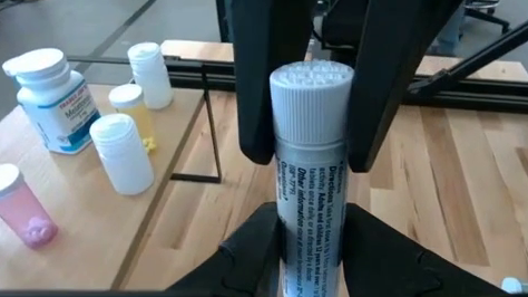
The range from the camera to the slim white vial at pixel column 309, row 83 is 3 inches.
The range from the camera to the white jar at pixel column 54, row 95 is 12 inches.
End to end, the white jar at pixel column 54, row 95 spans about 4 inches.
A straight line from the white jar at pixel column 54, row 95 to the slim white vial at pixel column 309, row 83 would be 12 inches long.
